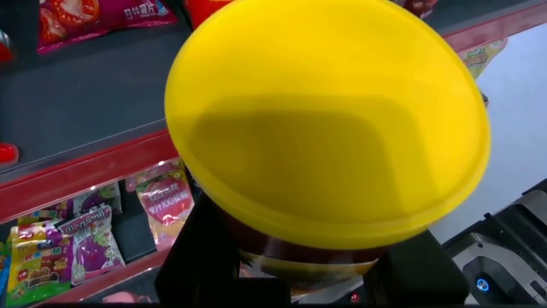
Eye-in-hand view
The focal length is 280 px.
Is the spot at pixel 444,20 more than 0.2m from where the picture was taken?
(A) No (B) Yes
(B)
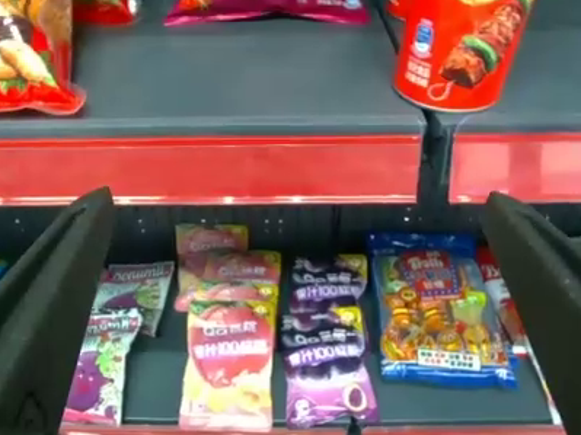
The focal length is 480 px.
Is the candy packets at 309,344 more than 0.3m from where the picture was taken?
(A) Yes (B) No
(A)
